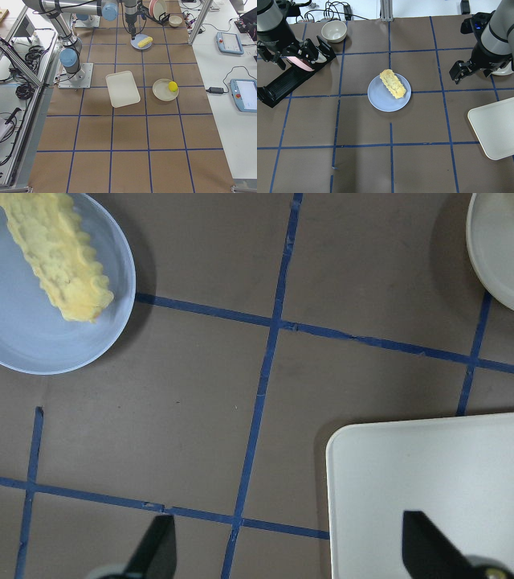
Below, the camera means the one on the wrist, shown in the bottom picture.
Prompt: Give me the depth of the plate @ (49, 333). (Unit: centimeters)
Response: ~41.5 cm

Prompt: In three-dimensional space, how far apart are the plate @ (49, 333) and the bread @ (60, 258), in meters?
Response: ~0.094 m

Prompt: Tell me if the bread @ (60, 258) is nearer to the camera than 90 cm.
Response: yes

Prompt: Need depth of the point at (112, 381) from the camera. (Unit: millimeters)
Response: ~425 mm

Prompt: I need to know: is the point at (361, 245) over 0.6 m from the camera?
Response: no

